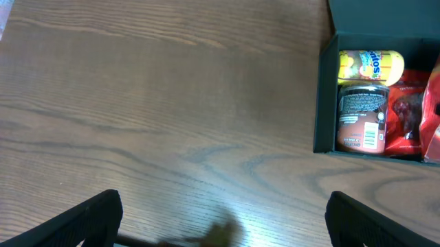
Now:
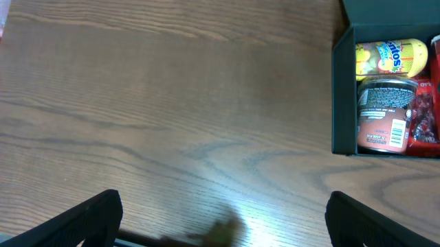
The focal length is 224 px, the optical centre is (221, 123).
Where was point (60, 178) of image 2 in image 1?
[56, 182]
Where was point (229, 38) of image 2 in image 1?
[227, 46]
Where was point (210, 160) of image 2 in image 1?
[208, 164]
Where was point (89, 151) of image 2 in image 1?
[87, 155]
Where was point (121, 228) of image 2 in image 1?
[119, 231]
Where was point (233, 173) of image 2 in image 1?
[231, 176]
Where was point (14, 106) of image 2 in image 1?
[10, 109]
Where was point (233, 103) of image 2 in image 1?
[231, 108]
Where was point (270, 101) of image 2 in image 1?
[267, 107]
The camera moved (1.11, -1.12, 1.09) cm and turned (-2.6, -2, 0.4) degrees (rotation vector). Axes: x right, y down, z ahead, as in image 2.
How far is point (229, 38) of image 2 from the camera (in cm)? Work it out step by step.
Same point in image 1: (227, 46)
Lens distortion: small
Without the rotation = (227, 46) rotated by (2.6, 2, -0.4) degrees = (234, 34)
Disparity in x = 234 − 229 = 5 px, too small to triangulate
Depth by eye ≈ 41.7 cm
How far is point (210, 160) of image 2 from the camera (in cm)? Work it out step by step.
Same point in image 1: (208, 164)
Lens distortion: small
Without the rotation = (208, 164) rotated by (2.6, 2, -0.4) degrees = (216, 154)
Disparity in x = 216 − 210 = 6 px, too small to triangulate
Depth by eye ≈ 39.9 cm
